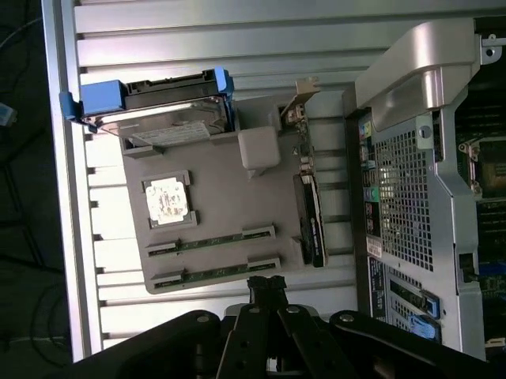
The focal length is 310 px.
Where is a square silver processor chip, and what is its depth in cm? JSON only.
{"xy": [166, 195], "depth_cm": 34.8}
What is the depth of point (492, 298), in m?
0.364
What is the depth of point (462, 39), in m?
0.206
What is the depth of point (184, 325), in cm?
9.5
